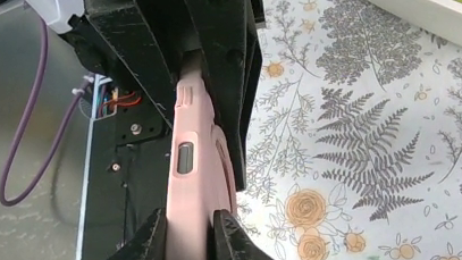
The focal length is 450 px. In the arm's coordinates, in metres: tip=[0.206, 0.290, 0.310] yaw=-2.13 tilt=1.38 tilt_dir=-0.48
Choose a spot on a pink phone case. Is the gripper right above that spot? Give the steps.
Pink phone case: pixel (201, 190)
Going straight down, the gripper lands at: (188, 221)
Gap right in the image ≈ 0.007 m
Gap up in the image ≈ 0.008 m
Image right, in the arm's axes = (cos(yaw), sin(yaw)) = (cos(-2.13), sin(-2.13)) = (-0.531, -0.848)
Image up, in the arm's axes = (-sin(yaw), cos(yaw)) = (0.848, -0.531)
Move = gap right · image right + gap up · image up = 0.007 · (-0.531, -0.848) + 0.008 · (0.848, -0.531) = (0.003, -0.010) m
Target = tip + move = (0.206, 0.290) + (0.003, -0.010) = (0.209, 0.280) m
Length of the move = √(0.003² + (-0.010)²) = 0.010 m
Lined up (within 0.02 m)? 0.010 < 0.02, so yes
